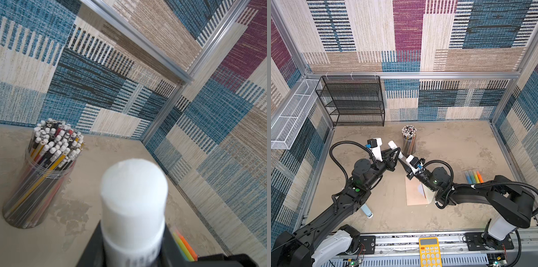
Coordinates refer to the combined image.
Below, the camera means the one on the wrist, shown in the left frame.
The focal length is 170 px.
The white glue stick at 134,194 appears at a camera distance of 56 millimeters.
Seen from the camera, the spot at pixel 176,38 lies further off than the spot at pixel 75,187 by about 199 millimeters.
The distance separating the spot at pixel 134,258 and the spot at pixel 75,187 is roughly 427 millimeters.
